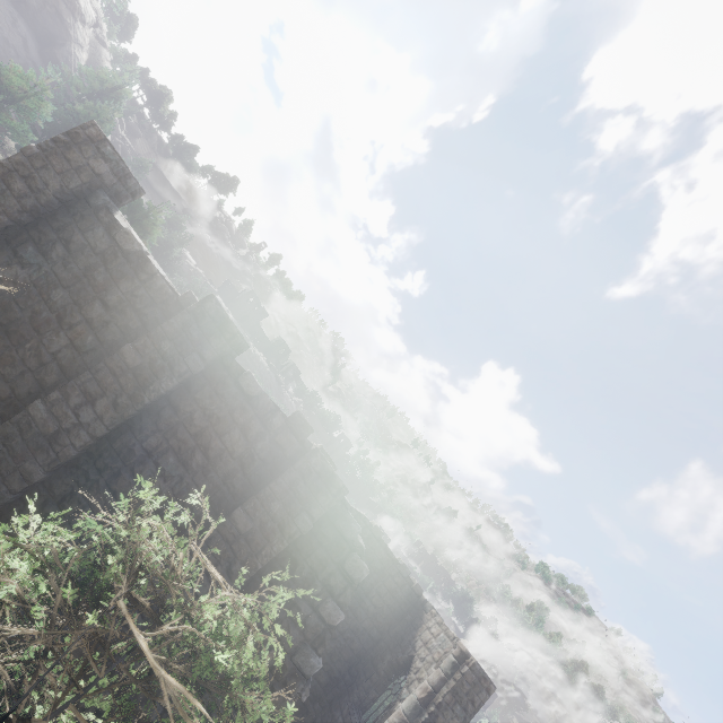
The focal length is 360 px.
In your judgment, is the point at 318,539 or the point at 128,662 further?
the point at 318,539

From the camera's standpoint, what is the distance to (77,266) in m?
8.26

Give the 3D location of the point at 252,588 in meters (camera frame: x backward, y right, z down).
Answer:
(-7.97, -2.40, 5.00)

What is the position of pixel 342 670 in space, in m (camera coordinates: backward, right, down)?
(-16.55, -0.85, 14.14)

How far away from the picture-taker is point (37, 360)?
25.7ft

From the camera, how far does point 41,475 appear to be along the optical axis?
718 centimetres

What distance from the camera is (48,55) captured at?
4238 cm

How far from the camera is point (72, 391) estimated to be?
7504 mm

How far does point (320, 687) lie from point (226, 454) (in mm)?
14937

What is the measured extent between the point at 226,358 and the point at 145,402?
1.90m

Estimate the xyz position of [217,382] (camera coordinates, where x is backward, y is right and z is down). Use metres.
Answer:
(-8.43, -3.36, 0.49)

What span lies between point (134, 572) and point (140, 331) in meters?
7.12

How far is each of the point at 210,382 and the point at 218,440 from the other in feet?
4.39

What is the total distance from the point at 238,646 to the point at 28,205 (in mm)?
10016

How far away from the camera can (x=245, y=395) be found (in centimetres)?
846

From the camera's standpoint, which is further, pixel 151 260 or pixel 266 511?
pixel 151 260

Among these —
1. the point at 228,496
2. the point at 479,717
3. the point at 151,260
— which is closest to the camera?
the point at 228,496

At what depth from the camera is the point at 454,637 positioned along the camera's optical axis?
14.7 m

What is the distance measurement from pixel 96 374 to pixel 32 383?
1.48 metres

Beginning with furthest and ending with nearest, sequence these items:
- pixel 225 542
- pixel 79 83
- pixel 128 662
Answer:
1. pixel 79 83
2. pixel 225 542
3. pixel 128 662

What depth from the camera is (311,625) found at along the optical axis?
8.10m

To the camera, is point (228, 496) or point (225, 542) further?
point (228, 496)

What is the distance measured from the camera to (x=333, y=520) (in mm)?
8492
